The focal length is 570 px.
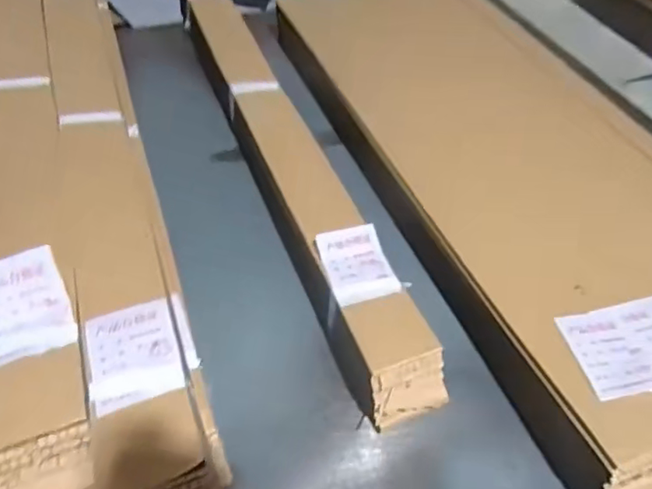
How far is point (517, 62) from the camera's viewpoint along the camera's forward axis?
0.94 m

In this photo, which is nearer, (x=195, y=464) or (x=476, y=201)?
(x=195, y=464)

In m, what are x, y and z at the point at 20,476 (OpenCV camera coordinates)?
(-0.241, 0.183, 0.443)

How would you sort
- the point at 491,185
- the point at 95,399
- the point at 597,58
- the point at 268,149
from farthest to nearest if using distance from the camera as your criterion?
1. the point at 597,58
2. the point at 491,185
3. the point at 268,149
4. the point at 95,399

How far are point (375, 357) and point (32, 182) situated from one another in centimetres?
44.1

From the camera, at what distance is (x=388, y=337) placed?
60.7 cm

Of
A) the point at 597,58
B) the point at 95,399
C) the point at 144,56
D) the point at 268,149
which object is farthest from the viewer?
the point at 597,58

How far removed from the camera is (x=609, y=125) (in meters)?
0.88

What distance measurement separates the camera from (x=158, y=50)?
3.512ft

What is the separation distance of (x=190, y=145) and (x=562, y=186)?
0.58 m

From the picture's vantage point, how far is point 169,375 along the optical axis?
0.47 metres

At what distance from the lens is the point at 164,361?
484 millimetres

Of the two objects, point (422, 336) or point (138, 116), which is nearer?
point (422, 336)

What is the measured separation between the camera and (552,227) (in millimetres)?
875

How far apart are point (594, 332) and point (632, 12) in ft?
3.06

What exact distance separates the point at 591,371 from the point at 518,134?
43.6 cm

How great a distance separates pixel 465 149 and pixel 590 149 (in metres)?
0.18

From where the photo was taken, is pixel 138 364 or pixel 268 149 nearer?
pixel 138 364

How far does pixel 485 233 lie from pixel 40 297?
0.66 m

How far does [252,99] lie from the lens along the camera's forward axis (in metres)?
0.87

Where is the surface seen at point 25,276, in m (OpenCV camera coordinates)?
(-0.272, 0.029, 0.511)

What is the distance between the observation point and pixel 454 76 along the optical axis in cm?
91.9

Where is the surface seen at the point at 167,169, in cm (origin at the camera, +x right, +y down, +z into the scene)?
(-24.2, -11.4, 86.7)
